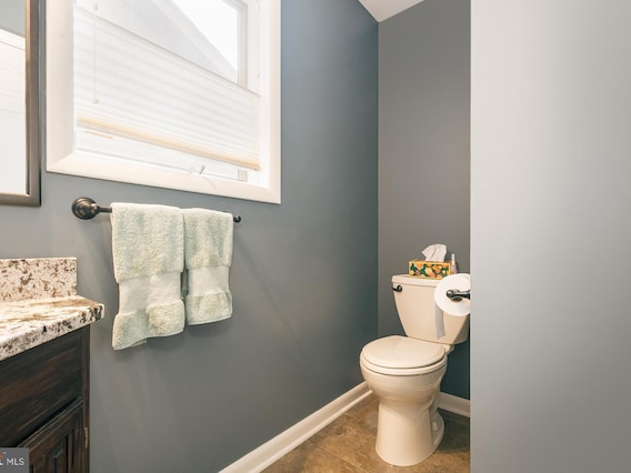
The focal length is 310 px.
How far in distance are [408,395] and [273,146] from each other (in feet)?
4.30

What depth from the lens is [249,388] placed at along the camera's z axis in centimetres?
139

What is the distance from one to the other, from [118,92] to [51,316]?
0.81 meters

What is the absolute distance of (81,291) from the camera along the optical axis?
901 mm

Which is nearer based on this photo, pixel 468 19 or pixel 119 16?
pixel 119 16

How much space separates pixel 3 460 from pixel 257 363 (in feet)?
3.41

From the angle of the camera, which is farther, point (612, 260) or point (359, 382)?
point (359, 382)

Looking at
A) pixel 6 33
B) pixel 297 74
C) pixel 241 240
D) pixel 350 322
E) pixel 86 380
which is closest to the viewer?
pixel 86 380

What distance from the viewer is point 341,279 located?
1950 millimetres

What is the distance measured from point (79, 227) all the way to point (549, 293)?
1378 mm

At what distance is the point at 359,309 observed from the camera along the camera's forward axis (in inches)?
82.5

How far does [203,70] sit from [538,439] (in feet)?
5.62

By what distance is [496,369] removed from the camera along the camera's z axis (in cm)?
97

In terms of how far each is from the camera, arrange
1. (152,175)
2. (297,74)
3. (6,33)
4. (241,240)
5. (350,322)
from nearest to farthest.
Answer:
1. (6,33)
2. (152,175)
3. (241,240)
4. (297,74)
5. (350,322)

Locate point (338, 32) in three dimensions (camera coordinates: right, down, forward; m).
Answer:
(0.14, -1.26, 1.91)

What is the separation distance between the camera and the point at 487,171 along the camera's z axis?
1002mm

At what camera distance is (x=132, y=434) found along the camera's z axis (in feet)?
3.31

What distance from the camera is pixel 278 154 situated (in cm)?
152

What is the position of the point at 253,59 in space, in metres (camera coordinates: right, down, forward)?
(-0.31, -0.88, 1.52)

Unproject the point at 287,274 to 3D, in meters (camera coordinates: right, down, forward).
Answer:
(-0.15, 0.20, 1.58)

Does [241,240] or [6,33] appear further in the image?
[241,240]

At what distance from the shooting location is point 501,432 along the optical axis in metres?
0.95

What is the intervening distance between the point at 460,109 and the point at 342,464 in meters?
2.05
